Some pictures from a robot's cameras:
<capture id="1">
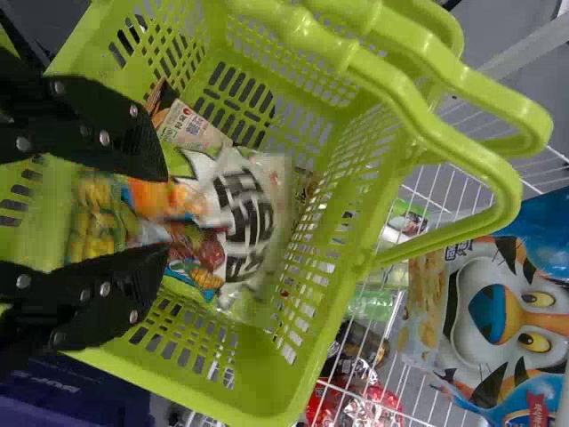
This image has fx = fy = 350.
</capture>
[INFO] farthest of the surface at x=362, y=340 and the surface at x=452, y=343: surface at x=362, y=340
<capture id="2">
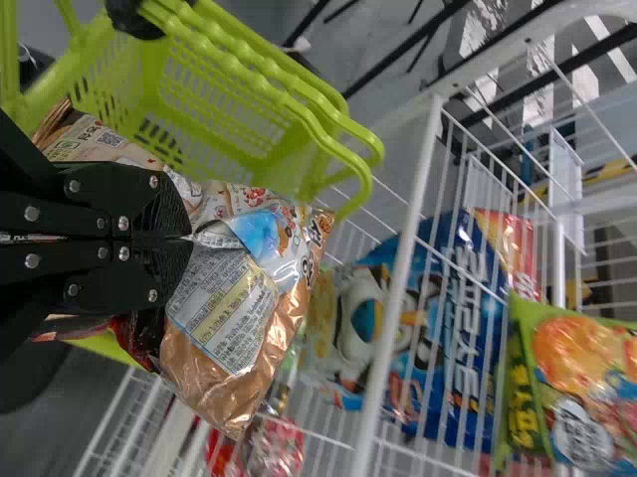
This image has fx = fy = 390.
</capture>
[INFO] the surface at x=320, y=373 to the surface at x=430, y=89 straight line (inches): 14
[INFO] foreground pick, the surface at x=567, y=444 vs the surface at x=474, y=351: surface at x=567, y=444
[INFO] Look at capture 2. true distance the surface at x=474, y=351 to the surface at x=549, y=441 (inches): 5
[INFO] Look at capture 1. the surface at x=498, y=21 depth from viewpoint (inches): 60
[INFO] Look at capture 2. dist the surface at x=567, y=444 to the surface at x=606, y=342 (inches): 4
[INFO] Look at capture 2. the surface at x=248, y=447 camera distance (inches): 22
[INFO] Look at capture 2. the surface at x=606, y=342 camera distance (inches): 13
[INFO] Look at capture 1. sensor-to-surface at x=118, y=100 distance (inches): 5
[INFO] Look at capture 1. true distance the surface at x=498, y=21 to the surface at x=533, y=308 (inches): 66
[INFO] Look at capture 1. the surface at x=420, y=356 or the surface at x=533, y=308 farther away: surface at x=420, y=356
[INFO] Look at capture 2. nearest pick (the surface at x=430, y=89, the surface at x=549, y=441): surface at x=549, y=441
